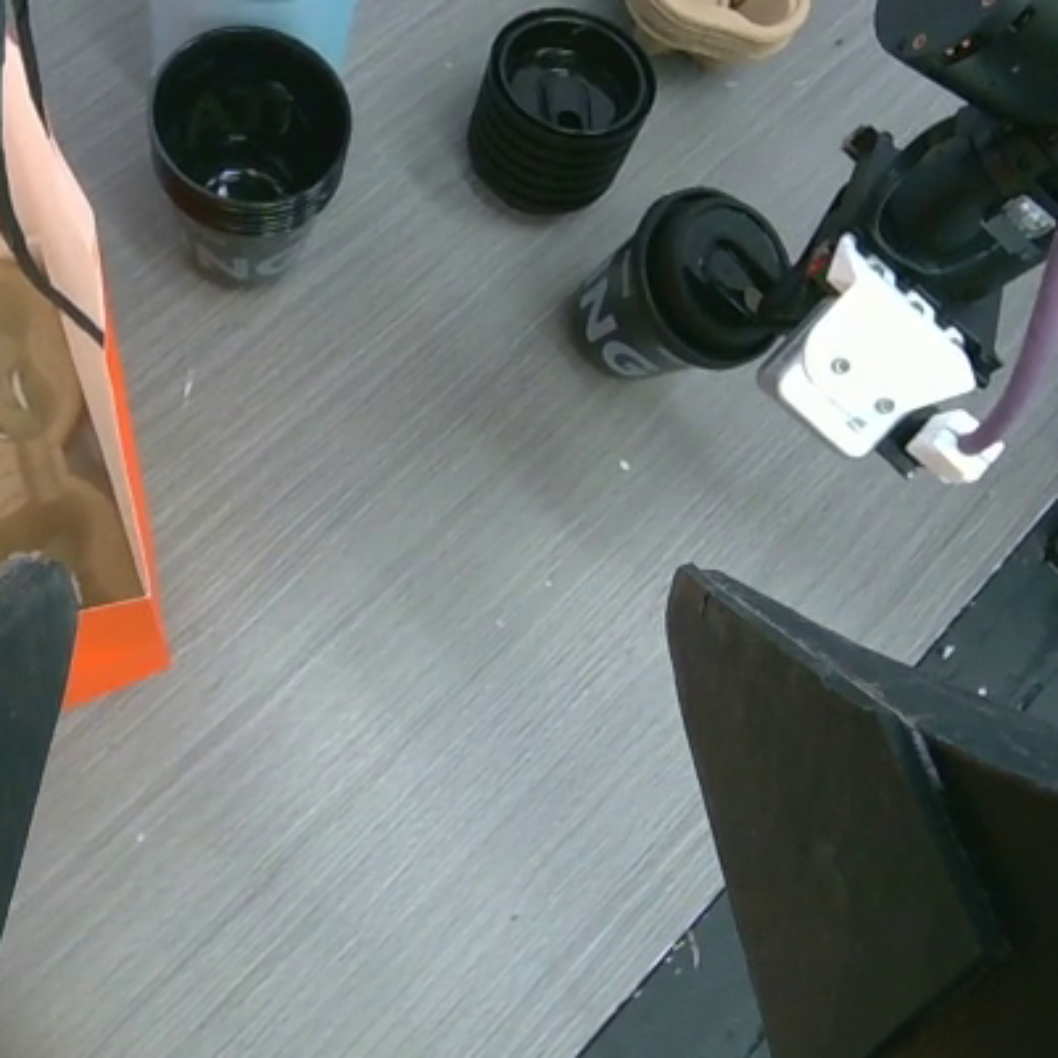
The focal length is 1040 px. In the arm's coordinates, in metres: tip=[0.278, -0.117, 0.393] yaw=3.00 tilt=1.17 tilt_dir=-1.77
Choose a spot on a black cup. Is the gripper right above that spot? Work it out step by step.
Black cup: pixel (249, 112)
Where the gripper would land: (264, 708)
Gap right in the picture ≈ -0.021 m
Gap up in the picture ≈ 0.281 m
Picture right, in the arm's axes = (cos(yaw), sin(yaw)) = (cos(3.00), sin(3.00)) = (-0.990, 0.141)
Picture up, in the arm's axes = (-sin(yaw), cos(yaw)) = (-0.141, -0.990)
Move = gap right × picture right + gap up × picture up = -0.021 × (-0.990, 0.141) + 0.281 × (-0.141, -0.990) = (-0.019, -0.281) m
Goal = tip + move = (0.278, -0.117) + (-0.019, -0.281) = (0.259, -0.398) m
Length of the move = √((-0.019)² + (-0.281)²) = 0.282 m
Lined up (within 0.02 m)? 0.282 ≥ 0.02, so no
